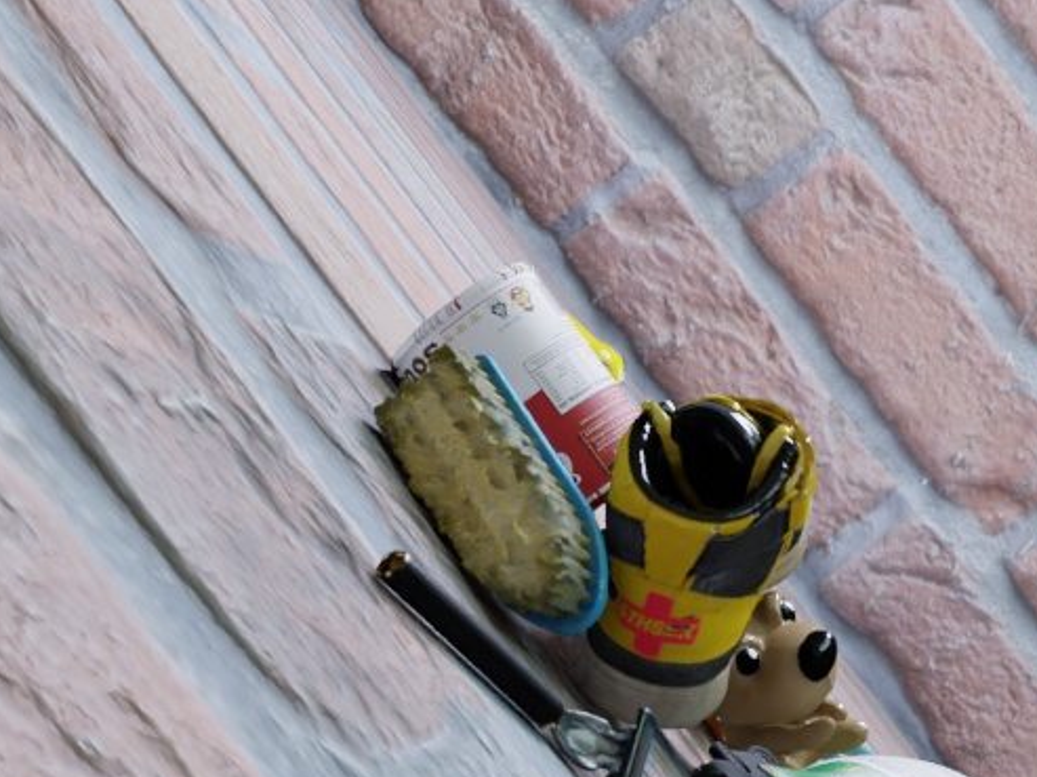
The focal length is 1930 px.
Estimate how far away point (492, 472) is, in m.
0.79
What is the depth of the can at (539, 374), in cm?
95.4
